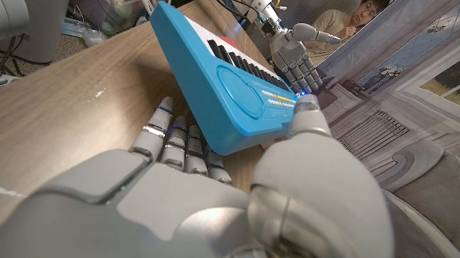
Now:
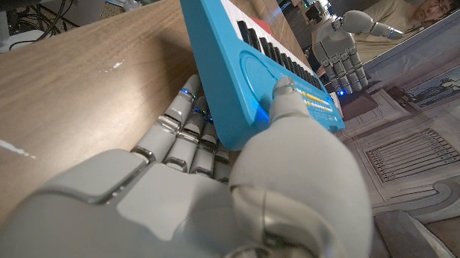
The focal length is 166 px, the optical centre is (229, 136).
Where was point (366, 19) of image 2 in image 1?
[311, 29]
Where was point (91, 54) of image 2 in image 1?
[72, 87]
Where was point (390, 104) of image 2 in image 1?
[346, 95]
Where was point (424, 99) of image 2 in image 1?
[371, 87]
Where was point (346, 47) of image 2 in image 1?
[300, 54]
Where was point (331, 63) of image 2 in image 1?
[290, 69]
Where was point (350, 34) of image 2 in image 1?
[301, 43]
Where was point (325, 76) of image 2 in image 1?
[287, 80]
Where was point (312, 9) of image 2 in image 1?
[266, 24]
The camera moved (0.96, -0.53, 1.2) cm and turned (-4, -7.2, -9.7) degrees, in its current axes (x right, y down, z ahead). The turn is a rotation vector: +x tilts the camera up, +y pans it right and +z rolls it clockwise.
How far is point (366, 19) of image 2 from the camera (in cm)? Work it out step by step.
In image 1: (311, 29)
Lens distortion: small, but non-square pixels can throw off triangulation
Estimated depth ~ 39.9 cm
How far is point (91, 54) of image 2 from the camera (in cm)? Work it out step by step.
In image 1: (72, 87)
Lens distortion: small, but non-square pixels can throw off triangulation
Estimated depth ~ 13.2 cm
